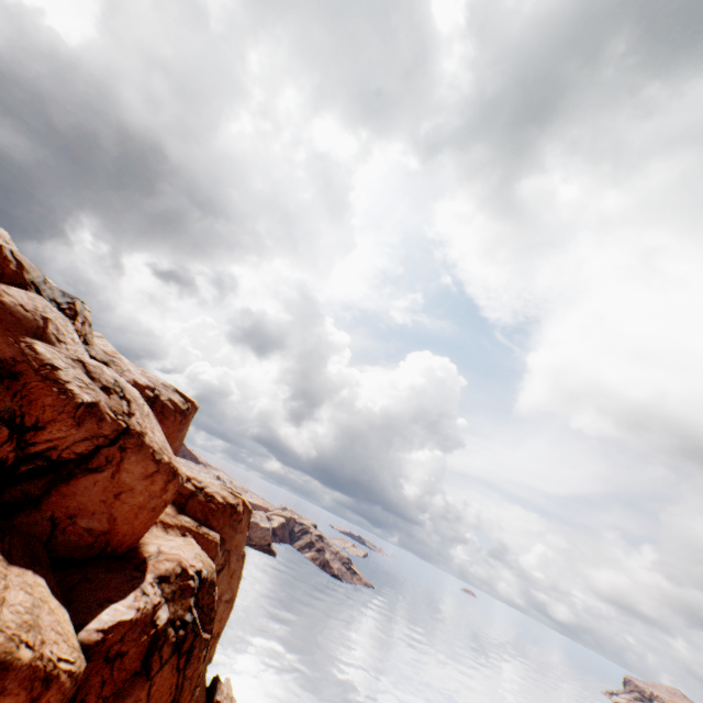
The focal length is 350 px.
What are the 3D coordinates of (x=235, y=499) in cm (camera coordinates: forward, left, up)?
(5172, 1705, -2174)

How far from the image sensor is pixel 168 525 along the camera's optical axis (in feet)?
133

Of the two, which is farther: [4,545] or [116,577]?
[116,577]

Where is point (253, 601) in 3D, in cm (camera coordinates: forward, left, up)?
(7312, 2045, -5199)

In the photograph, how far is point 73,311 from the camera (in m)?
30.8

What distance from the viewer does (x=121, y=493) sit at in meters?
27.8

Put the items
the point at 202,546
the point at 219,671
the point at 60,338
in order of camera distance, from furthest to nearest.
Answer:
1. the point at 219,671
2. the point at 202,546
3. the point at 60,338

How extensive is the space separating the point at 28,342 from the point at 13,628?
680 inches

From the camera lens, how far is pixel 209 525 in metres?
46.0

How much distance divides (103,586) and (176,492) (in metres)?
8.57

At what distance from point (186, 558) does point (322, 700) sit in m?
39.6

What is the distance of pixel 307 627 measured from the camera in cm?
7319

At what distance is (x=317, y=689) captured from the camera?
53156 mm

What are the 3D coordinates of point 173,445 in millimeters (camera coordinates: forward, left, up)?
(39094, 19852, -10445)

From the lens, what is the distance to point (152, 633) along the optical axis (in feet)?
78.1

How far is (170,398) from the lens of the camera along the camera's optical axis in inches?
1523

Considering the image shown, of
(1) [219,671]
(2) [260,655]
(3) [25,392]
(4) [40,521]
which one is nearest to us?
(3) [25,392]

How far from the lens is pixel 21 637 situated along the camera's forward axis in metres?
16.0

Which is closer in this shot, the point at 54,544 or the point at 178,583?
the point at 54,544

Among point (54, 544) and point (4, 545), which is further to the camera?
point (54, 544)

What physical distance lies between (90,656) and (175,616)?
6876 mm

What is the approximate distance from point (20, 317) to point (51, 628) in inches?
781

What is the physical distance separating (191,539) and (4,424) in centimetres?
2023
